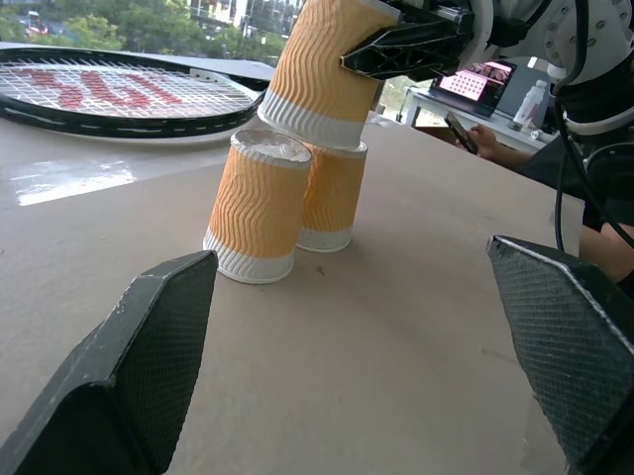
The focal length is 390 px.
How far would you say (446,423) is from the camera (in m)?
0.202

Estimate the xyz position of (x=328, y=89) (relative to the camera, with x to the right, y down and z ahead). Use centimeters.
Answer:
(0.5, -9.1, 24.0)

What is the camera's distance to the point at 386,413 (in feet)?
0.646

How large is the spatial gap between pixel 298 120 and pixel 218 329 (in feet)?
0.447

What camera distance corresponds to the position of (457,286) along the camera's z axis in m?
0.325

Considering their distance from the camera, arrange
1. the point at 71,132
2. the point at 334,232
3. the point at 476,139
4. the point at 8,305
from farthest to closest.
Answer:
1. the point at 476,139
2. the point at 71,132
3. the point at 334,232
4. the point at 8,305

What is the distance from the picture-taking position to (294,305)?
249 millimetres

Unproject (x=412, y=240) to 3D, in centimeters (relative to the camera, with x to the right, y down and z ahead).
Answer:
(8.9, 0.3, 37.5)

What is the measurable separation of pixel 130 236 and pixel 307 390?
15.2cm

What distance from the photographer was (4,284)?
191 millimetres

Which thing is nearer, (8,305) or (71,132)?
(8,305)

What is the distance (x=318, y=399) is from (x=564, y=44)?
0.296 m

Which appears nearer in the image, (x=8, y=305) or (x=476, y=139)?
(x=8, y=305)

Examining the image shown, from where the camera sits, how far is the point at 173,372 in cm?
7.4

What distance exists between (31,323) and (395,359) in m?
0.189

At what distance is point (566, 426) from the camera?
7.1 centimetres

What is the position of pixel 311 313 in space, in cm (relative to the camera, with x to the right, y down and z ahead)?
(-0.5, 4.7, 24.7)

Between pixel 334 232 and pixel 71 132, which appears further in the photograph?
pixel 71 132

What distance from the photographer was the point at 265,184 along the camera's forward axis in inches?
9.42

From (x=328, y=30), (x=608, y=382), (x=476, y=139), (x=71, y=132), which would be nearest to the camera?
(x=608, y=382)

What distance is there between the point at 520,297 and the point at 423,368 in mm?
162

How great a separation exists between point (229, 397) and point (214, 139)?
33.8cm

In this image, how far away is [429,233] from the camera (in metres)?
0.401
